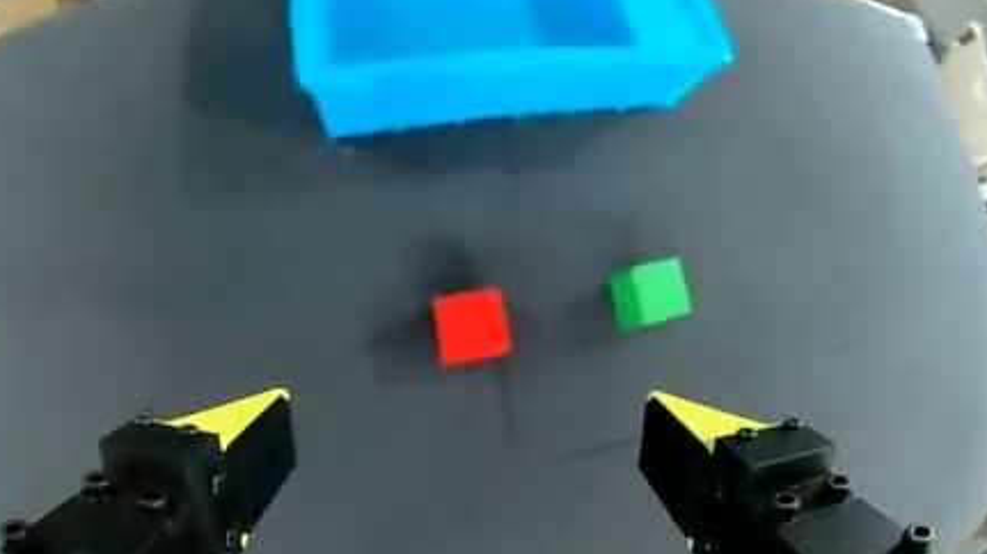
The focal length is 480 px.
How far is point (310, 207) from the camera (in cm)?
25.0
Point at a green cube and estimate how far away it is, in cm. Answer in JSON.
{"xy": [646, 291], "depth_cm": 23.2}
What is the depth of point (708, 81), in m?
0.311
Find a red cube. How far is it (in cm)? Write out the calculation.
Position in the image: (470, 319)
Edge pixels: (436, 332), (506, 320)
Size in pixels = sqrt((506 - 436)**2 + (332 - 320)**2) = 71 px
True size ~ 3.2 cm
Depth = focal length * true size / size in pixels = 480 * 3.2 / 71 = 21.6 cm
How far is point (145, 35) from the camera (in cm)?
26.5
